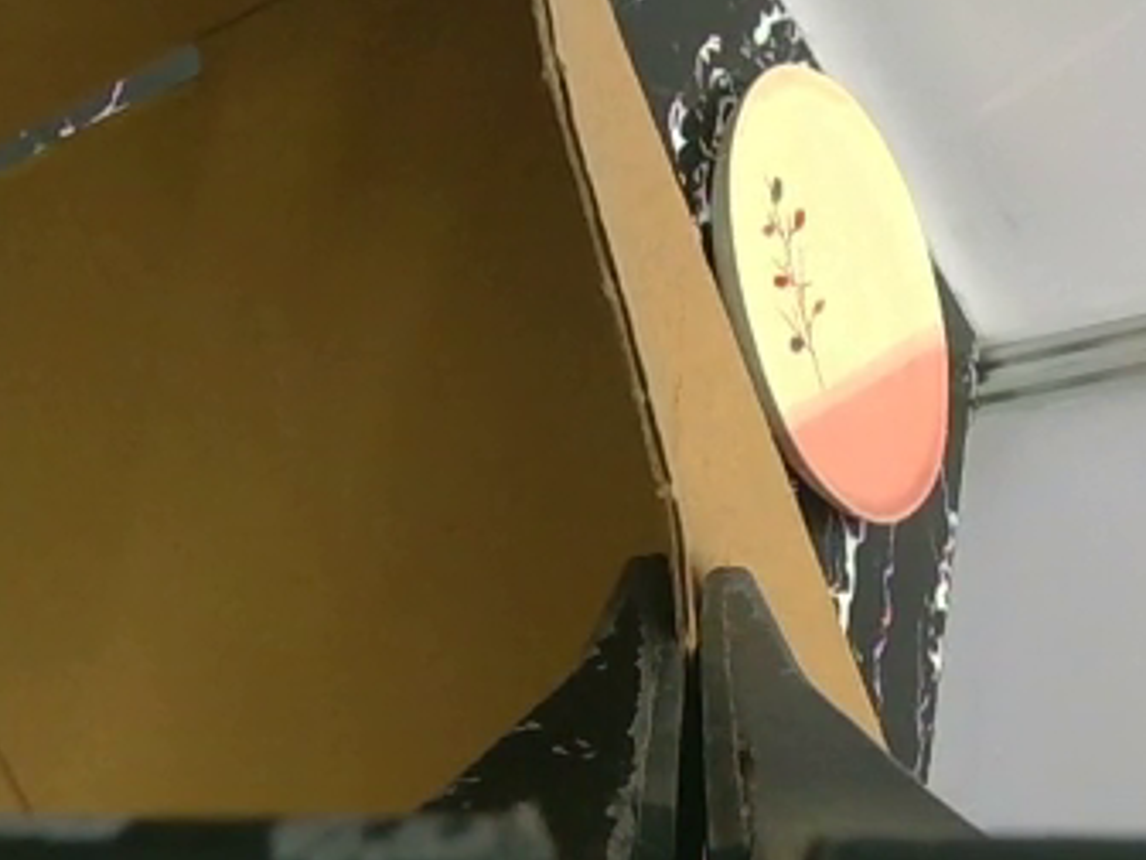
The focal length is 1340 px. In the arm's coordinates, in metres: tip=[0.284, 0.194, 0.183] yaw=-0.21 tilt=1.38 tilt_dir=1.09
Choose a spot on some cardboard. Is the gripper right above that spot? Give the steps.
Cardboard: at (199, 462)
Spot straight below the gripper: (122, 690)
Gap right in the image ~ -0.011 m (measured parallel to the ground, though from here the point appears right of the landing spot)
Gap up in the image ~ 0.028 m
Image right, in the arm's axes = (cos(yaw), sin(yaw)) = (cos(-0.21), sin(-0.21)) = (0.978, -0.208)
Image up, in the arm's axes = (-sin(yaw), cos(yaw)) = (0.208, 0.978)
Move = gap right * image right + gap up * image up = -0.011 * (0.978, -0.208) + 0.028 * (0.208, 0.978) = (-0.005, 0.030) m
Target = tip + move = (0.284, 0.194) + (-0.005, 0.030) = (0.279, 0.224) m
Distance to move = sqrt((-0.005)**2 + 0.030**2) = 0.030 m
Lined up (within 0.02 m)? 0.030 >= 0.02, so no
